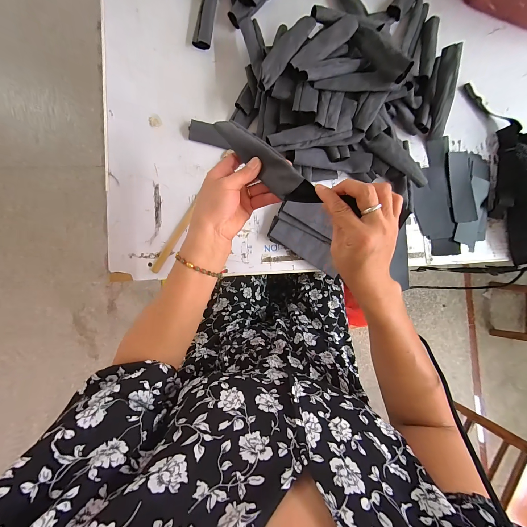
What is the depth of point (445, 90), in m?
0.456
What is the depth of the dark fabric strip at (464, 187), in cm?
51.5
